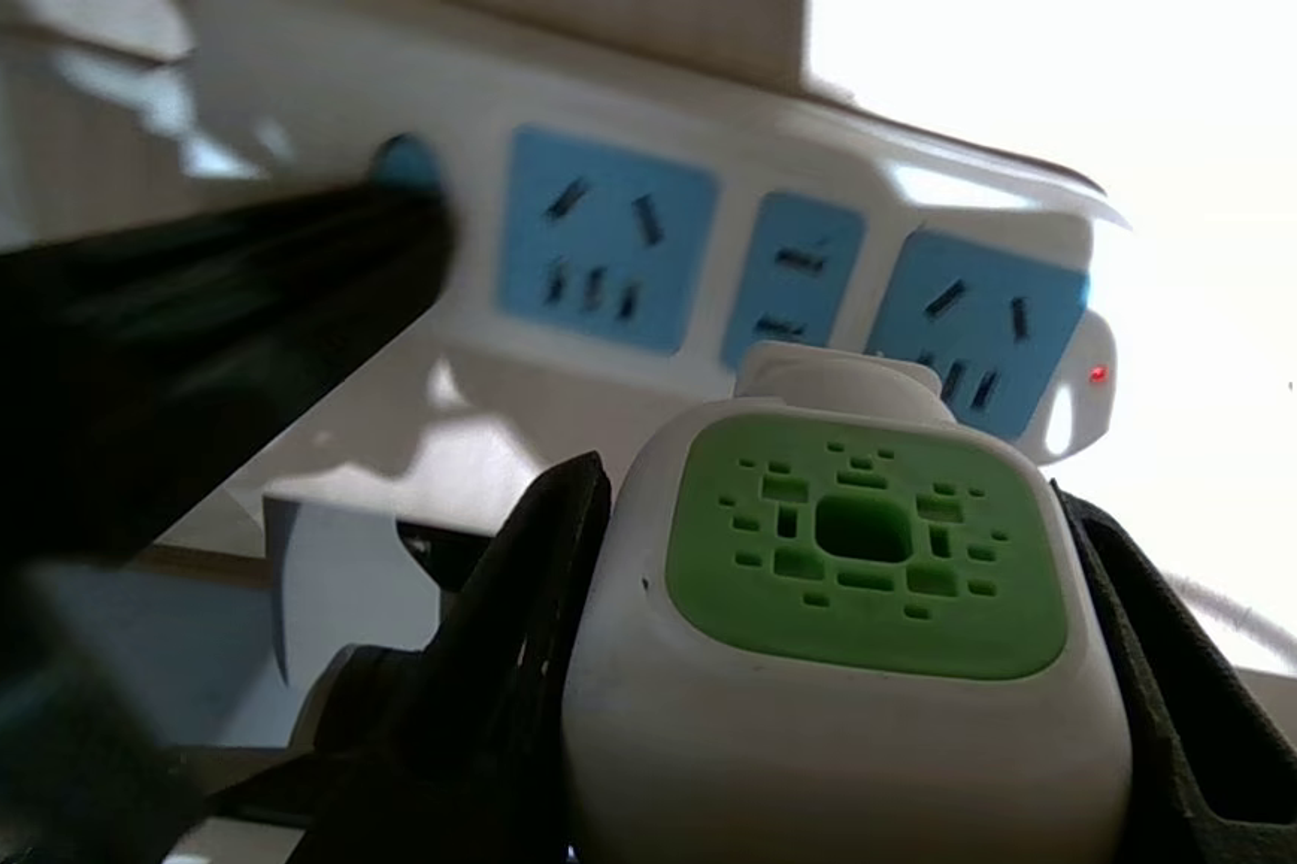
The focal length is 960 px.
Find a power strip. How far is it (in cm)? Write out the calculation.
Position in the image: (697, 214)
Edges: (204, 109), (1115, 349)
Apparent size = √((1115 − 204)² + (349 − 109)²) = 942 px
Real size ≈ 18.2 cm
Distance = focal length × real size ÷ apparent size = 960 × 18.2 ÷ 942 = 18.5 cm
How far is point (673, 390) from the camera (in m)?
0.198
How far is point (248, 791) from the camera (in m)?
0.383
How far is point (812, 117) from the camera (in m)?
0.173
